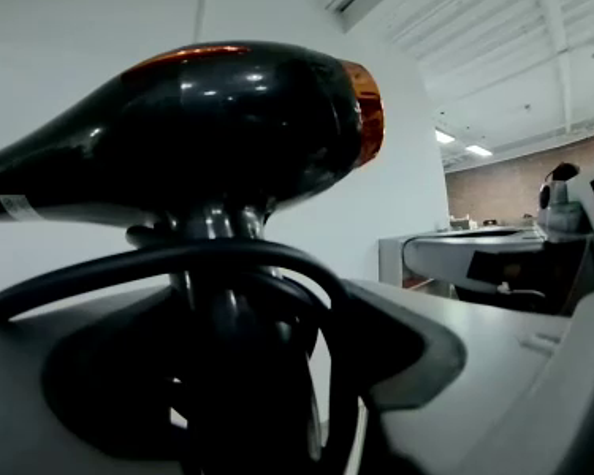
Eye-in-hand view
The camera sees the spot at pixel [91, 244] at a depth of 602 millimetres.
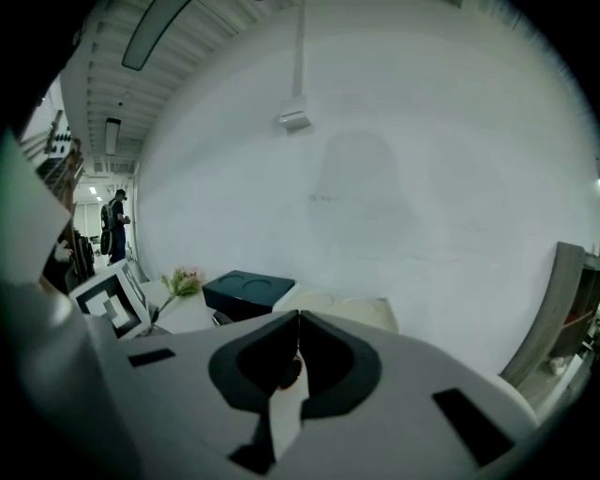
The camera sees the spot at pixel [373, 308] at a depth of 284 millimetres.
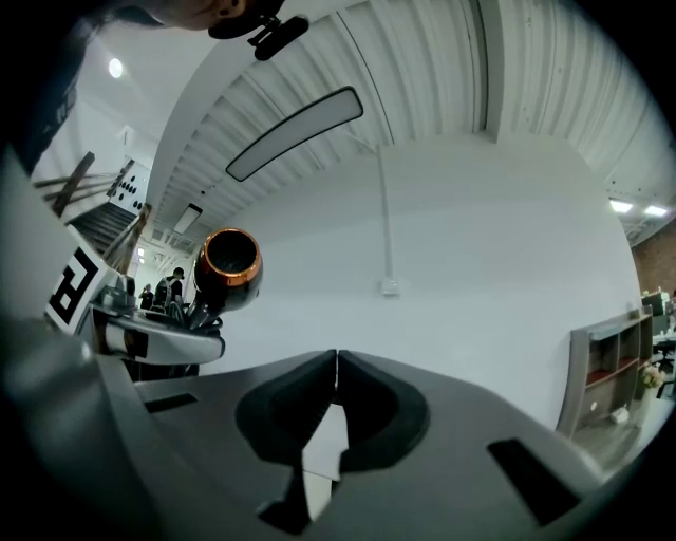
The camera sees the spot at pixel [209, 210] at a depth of 2048 millimetres.
